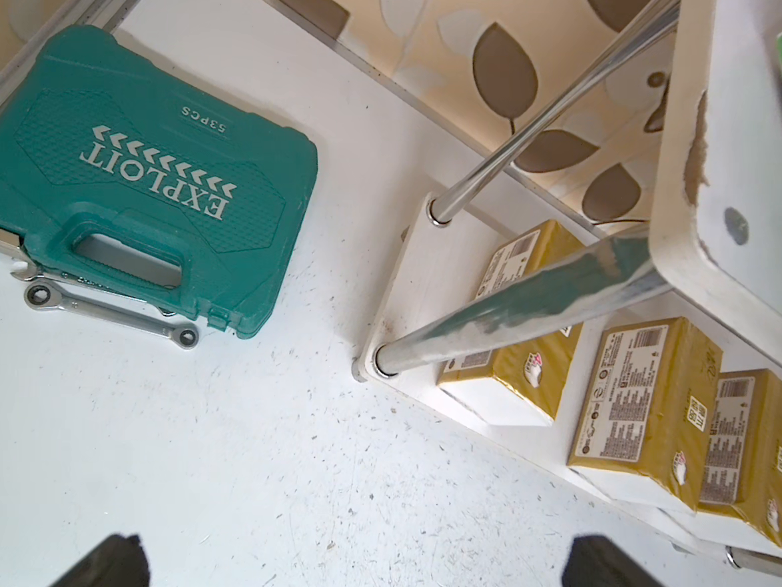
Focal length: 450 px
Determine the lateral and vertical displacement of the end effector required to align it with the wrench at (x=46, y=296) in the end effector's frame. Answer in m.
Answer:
0.26 to the left and 0.07 down
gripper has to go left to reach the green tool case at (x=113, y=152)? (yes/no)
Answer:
yes
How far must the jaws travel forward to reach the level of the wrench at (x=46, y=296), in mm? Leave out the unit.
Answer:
270
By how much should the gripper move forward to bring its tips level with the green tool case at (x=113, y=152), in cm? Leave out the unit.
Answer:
32
